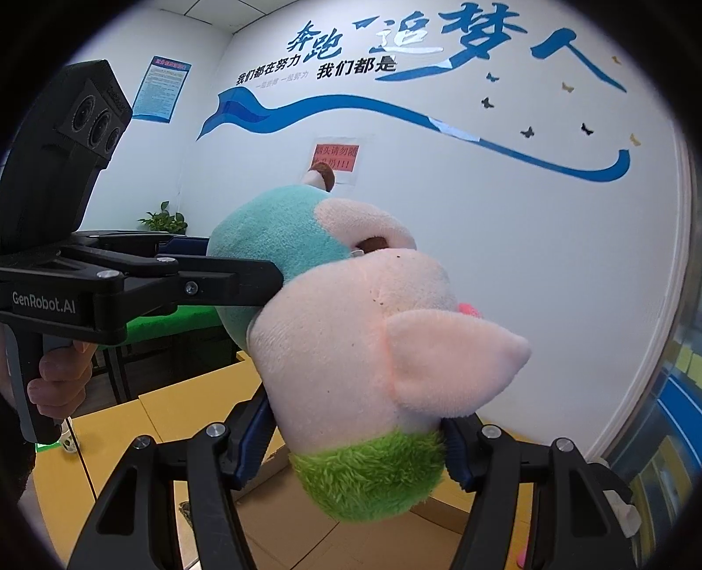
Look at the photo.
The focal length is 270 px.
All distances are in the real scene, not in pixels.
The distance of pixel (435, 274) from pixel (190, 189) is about 232.3 cm.
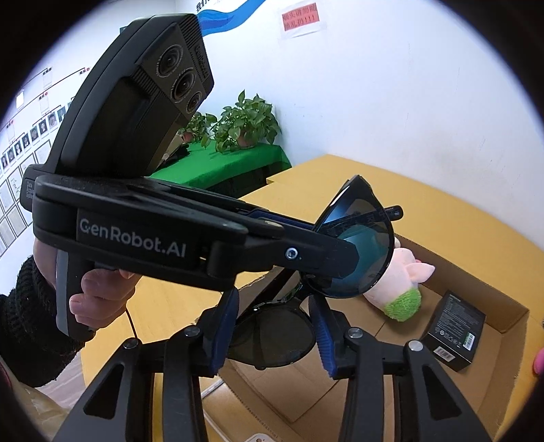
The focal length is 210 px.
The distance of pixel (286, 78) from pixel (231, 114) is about 39.7 cm.
